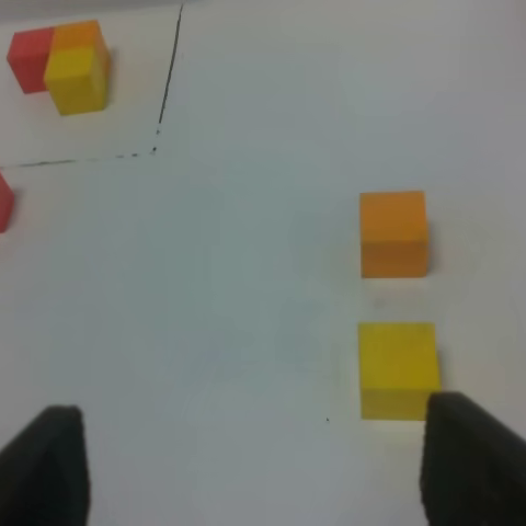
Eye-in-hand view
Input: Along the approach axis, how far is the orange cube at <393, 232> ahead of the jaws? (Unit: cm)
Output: 28.1cm
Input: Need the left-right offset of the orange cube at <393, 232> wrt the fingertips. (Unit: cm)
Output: 10.8cm right
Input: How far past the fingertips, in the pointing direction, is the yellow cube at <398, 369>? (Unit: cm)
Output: 20.1cm
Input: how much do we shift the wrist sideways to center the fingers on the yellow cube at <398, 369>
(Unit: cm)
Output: 9.4cm right
